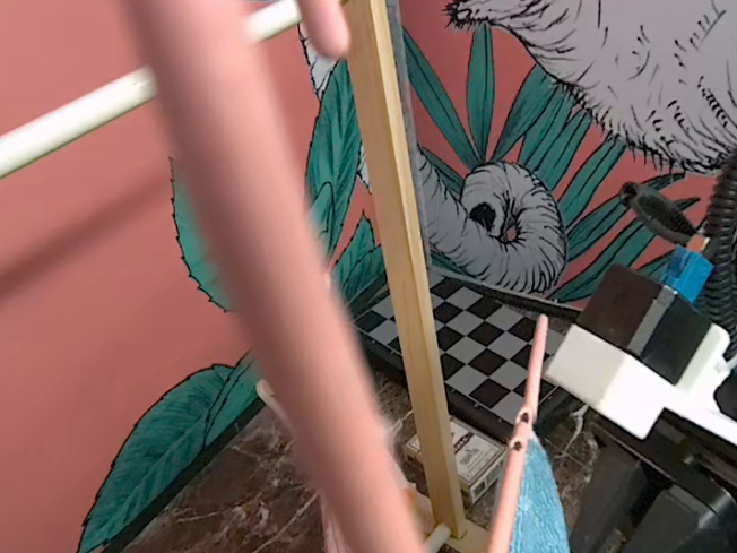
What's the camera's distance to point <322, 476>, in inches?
Around 2.7 in
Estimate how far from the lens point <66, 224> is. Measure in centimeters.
Around 69.3 cm
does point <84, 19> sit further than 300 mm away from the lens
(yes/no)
Yes
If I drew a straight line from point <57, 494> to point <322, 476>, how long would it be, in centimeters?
Around 73.7 cm
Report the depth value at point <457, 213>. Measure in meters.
Around 1.020 m
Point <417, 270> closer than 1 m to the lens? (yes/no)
Yes
